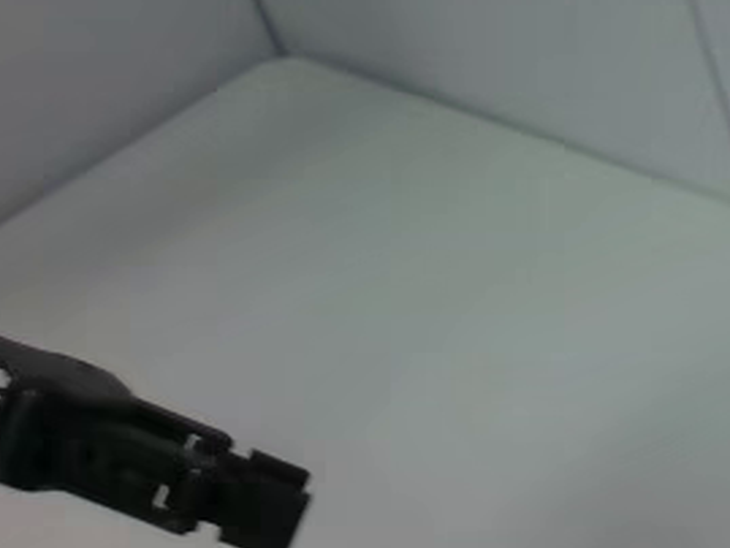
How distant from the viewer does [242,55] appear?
0.92 m

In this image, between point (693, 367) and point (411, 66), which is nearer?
point (693, 367)

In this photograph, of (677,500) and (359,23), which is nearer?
(677,500)

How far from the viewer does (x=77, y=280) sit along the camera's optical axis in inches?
31.51

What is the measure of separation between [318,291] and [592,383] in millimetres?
166

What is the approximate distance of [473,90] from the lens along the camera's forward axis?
751mm

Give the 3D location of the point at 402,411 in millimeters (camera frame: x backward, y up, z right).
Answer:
(-605, -50, 14)

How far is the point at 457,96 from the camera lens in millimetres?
769

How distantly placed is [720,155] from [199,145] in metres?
0.35

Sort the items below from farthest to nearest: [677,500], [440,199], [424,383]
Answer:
[440,199], [424,383], [677,500]

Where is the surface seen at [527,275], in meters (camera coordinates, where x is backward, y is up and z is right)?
(-0.642, -0.001, 0.063)

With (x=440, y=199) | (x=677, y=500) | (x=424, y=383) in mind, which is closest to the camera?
(x=677, y=500)

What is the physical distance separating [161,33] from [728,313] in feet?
1.39

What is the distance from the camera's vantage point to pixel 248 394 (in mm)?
657

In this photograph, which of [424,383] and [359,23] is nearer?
[424,383]

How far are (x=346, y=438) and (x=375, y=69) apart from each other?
27.7cm

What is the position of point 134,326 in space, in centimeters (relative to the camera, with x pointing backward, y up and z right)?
(-74.0, -2.2, -9.9)

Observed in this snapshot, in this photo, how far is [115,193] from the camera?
862mm

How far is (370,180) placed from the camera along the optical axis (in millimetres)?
760

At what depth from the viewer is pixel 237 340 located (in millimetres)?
693

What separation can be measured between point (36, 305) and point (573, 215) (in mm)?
272

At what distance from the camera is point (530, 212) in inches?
26.74

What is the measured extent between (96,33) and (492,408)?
386 millimetres
